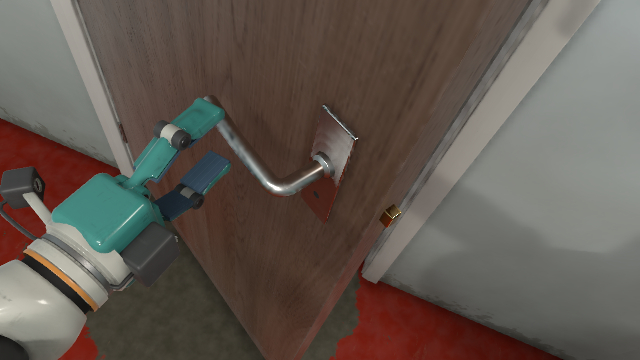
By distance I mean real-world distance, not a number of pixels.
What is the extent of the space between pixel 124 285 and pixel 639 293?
109.0 cm

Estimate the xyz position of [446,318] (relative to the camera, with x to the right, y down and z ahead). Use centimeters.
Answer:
(39.2, 42.9, 141.1)

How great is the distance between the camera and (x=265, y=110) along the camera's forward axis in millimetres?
460

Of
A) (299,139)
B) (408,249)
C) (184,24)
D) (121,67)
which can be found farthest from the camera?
(408,249)

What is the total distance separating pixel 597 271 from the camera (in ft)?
3.248

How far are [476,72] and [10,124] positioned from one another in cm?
169.7

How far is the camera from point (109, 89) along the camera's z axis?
3.757 ft

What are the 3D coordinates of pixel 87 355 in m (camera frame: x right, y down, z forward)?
(-0.616, 0.465, 1.207)

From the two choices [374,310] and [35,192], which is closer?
[35,192]

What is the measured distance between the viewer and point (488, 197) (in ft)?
3.050

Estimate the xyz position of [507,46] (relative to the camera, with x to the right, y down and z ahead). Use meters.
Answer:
(0.277, -0.197, 0.673)

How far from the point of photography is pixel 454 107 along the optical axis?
0.295 m

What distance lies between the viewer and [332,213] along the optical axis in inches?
17.82

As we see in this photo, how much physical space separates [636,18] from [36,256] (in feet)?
2.225

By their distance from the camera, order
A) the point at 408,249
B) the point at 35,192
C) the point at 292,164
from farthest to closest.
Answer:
the point at 408,249 → the point at 292,164 → the point at 35,192

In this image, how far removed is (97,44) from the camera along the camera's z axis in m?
0.980

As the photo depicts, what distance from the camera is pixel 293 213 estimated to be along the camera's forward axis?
1.767 ft

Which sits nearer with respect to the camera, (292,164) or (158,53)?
(292,164)

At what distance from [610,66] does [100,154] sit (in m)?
1.392

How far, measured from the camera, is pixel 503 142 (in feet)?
2.619

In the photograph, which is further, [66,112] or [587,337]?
[66,112]

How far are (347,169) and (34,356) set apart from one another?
25.7 cm

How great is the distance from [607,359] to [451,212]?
73.6 centimetres
